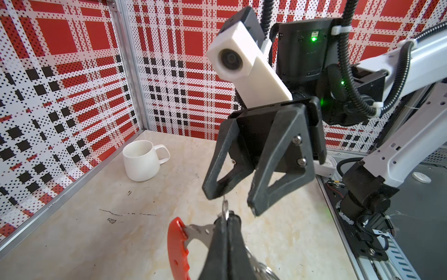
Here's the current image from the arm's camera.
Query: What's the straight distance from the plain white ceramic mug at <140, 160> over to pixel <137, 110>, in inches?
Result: The distance is about 13.7 in.
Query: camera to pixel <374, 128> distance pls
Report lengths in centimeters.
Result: That's 61.6 cm.
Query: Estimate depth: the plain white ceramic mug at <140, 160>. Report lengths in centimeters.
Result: The camera is 43.6 cm from the plain white ceramic mug at <140, 160>.
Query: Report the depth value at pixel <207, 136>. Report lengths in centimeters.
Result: I'd say 74.3 cm.
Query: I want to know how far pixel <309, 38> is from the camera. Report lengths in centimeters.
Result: It's 17.2 cm away.
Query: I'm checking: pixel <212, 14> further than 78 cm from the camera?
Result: no
